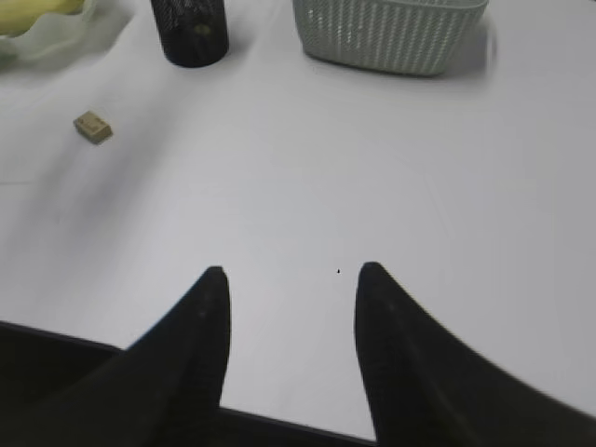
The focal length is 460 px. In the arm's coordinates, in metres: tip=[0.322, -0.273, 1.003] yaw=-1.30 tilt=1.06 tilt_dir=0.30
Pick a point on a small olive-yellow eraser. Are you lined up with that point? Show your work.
Small olive-yellow eraser: at (89, 125)
Going straight down, the gripper lands at: (307, 443)
Gap right in the picture ≈ -0.194 m
Gap up in the picture ≈ 0.268 m
Picture right, in the arm's axes = (cos(yaw), sin(yaw)) = (cos(-1.30), sin(-1.30)) = (0.267, -0.964)
Picture up, in the arm's axes = (-sin(yaw), cos(yaw)) = (0.964, 0.267)
Move = gap right × picture right + gap up × picture up = -0.194 × (0.267, -0.964) + 0.268 × (0.964, 0.267) = (0.207, 0.259) m
Target = tip + move = (0.322, -0.273) + (0.207, 0.259) = (0.529, -0.014) m
Distance to move = √(0.207² + 0.259²) = 0.332 m
Lined up (within 0.02 m)? 0.332 ≥ 0.02, so no
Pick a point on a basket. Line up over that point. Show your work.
Basket: at (396, 36)
Going straight down, the gripper lands at: (307, 443)
Gap right in the picture ≈ 0.097 m
Gap up in the picture ≈ 0.345 m
Picture right, in the arm's axes = (cos(yaw), sin(yaw)) = (cos(-1.30), sin(-1.30)) = (0.267, -0.964)
Picture up, in the arm's axes = (-sin(yaw), cos(yaw)) = (0.964, 0.267)
Move = gap right × picture right + gap up × picture up = 0.097 × (0.267, -0.964) + 0.345 × (0.964, 0.267) = (0.358, -0.001) m
Target = tip + move = (0.322, -0.273) + (0.358, -0.001) = (0.680, -0.274) m
Distance to move = √(0.358² + (-0.001)²) = 0.358 m
Lined up before moving (within 0.02 m)? 0.358 ≥ 0.02, so no
